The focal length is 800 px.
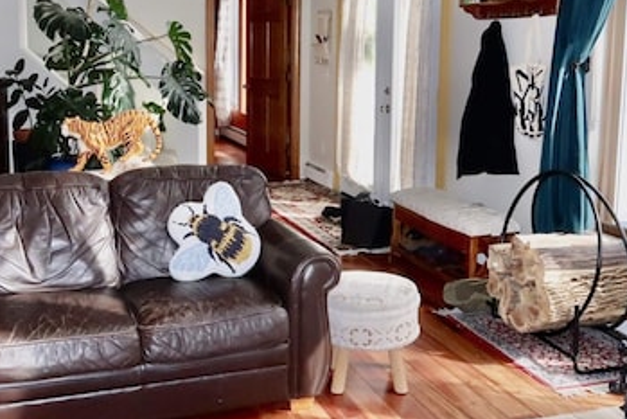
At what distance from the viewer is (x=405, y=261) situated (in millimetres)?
5215

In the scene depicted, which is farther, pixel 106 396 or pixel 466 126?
pixel 466 126

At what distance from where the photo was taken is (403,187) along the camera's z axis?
591 centimetres

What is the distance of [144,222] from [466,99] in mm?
2505

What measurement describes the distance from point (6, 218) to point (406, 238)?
2.81 meters

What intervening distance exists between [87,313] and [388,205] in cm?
351

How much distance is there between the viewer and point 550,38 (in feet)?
14.1

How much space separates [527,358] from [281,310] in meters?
1.32

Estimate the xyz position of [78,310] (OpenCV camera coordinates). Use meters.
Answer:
(-0.85, 0.36, 2.90)

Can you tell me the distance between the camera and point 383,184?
20.8ft

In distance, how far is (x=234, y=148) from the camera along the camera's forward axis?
1093cm

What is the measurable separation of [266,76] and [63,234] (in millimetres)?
5376

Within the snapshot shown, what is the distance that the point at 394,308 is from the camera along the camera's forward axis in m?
3.27

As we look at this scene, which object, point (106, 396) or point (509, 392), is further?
point (509, 392)

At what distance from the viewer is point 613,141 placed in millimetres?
4001

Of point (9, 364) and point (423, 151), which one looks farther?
point (423, 151)

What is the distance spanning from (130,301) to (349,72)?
4.11 meters

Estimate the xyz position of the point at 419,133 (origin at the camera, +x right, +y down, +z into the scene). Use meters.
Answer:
(0.74, -0.53, 5.64)

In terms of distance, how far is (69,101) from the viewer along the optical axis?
17.1 ft

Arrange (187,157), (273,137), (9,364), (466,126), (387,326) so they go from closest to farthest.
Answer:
(9,364) < (387,326) < (466,126) < (187,157) < (273,137)

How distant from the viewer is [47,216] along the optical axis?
10.5 feet

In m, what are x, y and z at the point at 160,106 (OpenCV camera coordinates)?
(-1.10, -0.74, 5.68)

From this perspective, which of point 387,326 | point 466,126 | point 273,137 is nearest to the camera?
point 387,326
